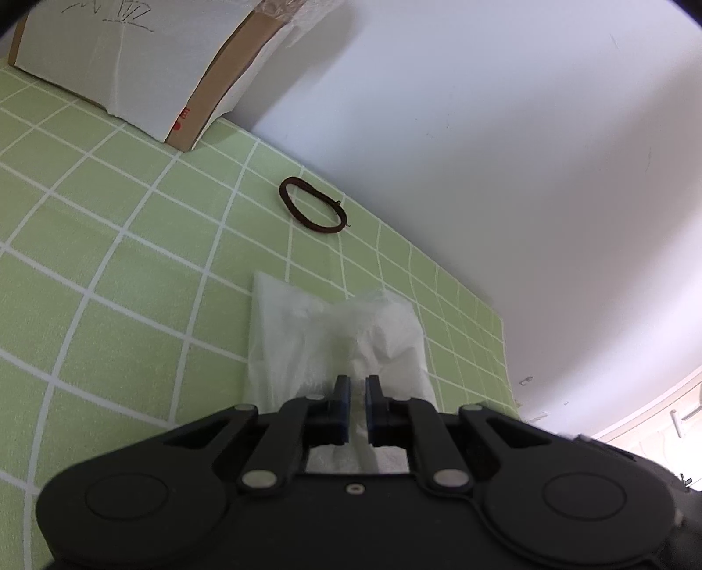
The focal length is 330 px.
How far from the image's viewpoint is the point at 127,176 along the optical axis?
0.135 metres

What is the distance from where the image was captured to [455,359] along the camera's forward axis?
300 mm

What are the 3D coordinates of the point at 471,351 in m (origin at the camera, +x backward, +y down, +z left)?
(-0.338, 0.057, -0.122)

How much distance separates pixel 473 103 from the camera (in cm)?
24.3

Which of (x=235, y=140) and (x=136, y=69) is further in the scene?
(x=235, y=140)

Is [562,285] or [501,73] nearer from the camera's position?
[501,73]

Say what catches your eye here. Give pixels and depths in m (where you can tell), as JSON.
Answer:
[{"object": "shopping bag", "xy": [325, 338]}, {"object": "green grid mat", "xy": [110, 263], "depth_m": 0.111}]

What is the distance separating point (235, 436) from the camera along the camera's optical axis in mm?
73

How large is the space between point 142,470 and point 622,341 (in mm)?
855

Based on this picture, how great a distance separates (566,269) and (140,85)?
0.516 meters

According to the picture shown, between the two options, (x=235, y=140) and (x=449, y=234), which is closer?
(x=235, y=140)

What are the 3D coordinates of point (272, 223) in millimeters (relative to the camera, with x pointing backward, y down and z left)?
(-205, -49, 57)

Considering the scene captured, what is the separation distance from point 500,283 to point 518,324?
0.122 meters

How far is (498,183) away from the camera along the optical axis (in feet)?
1.003

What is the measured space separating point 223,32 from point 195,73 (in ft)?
0.096

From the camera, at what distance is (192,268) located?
0.477 feet

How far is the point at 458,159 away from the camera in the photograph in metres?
0.287

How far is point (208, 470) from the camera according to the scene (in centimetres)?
5.7
